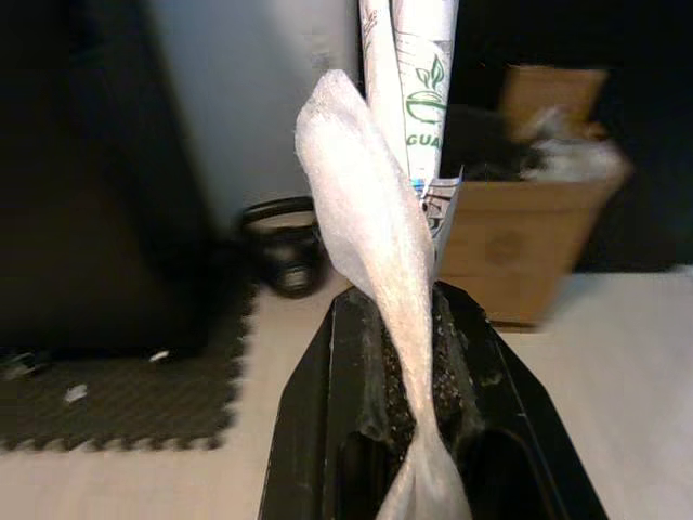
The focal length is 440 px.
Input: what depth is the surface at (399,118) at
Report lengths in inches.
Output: Roughly 4.0 inches from the viewpoint.
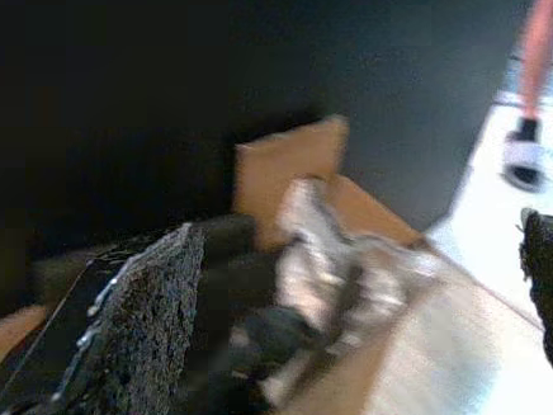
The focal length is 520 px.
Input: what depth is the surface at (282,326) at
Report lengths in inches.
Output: Roughly 20.5 inches from the viewpoint.
